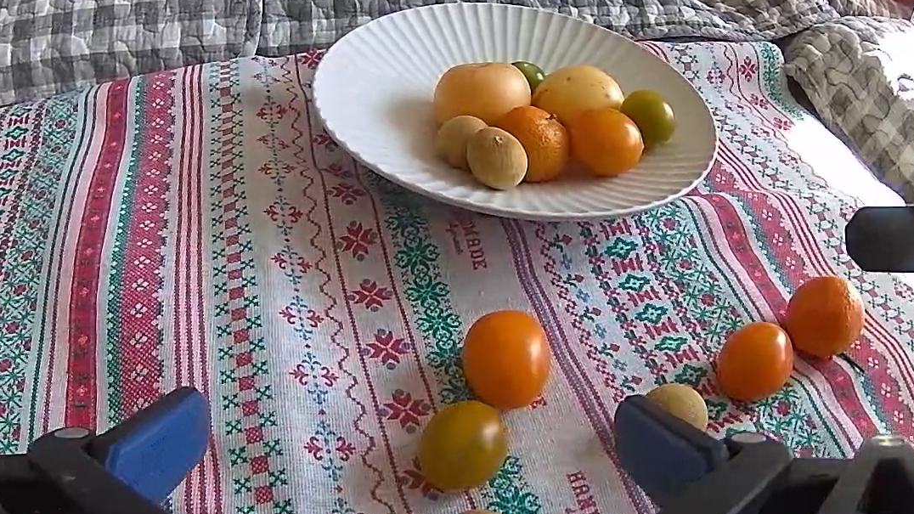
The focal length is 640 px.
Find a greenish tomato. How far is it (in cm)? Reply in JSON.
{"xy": [462, 443], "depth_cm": 19.5}
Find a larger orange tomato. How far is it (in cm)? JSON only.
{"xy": [506, 358], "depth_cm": 22.0}
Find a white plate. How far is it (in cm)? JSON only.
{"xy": [380, 93], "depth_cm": 33.7}
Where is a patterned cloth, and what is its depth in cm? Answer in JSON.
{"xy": [90, 264], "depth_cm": 25.9}
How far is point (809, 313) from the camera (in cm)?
23.7
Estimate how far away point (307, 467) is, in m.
0.20
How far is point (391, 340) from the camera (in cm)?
24.9
